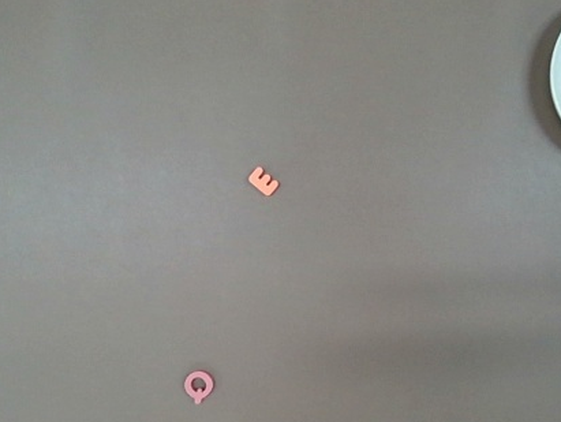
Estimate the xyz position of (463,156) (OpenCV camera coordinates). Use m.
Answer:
(0.214, -0.063, 0.625)

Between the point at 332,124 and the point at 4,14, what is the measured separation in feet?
1.299

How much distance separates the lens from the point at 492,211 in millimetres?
622

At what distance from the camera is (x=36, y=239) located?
0.617 meters

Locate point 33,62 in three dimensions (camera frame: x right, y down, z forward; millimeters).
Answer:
(-284, -170, 626)

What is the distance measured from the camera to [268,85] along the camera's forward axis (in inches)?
24.68

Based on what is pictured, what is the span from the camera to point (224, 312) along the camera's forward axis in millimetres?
615

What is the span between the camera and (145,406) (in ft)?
1.999

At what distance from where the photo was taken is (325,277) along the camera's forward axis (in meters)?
0.617

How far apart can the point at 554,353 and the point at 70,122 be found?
63.4cm

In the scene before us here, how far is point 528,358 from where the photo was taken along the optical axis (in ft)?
2.016

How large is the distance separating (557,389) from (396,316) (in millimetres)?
217

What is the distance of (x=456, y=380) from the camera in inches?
24.12

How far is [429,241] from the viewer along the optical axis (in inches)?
24.42

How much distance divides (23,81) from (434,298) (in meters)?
0.540

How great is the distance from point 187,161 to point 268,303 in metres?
0.190

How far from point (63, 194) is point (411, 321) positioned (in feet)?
1.423

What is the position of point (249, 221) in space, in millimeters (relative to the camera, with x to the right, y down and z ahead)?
(-36, 14, 620)
